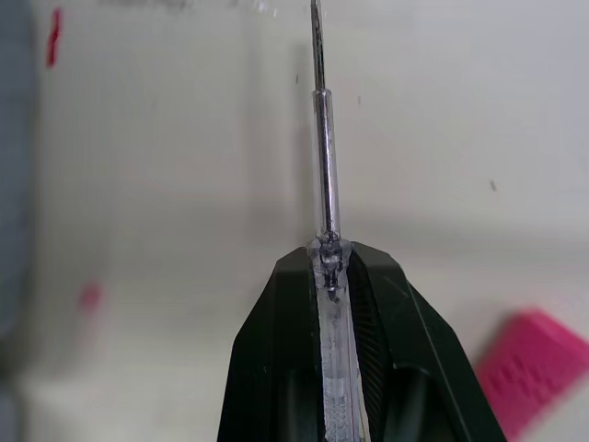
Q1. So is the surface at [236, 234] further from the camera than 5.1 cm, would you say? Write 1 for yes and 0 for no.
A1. 1

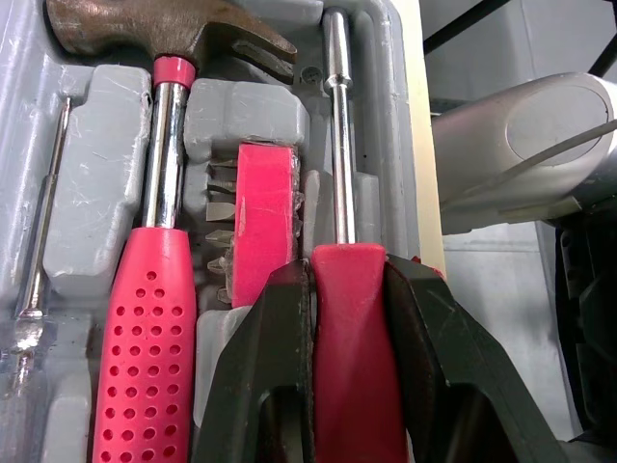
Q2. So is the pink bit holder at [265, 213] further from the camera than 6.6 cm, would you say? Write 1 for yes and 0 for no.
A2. 1

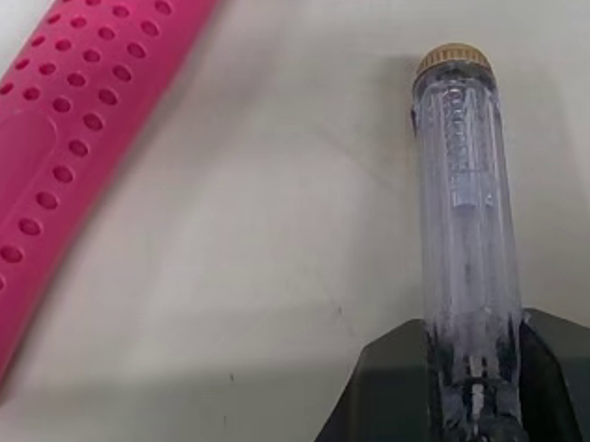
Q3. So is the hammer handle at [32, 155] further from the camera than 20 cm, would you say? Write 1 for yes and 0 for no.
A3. 0

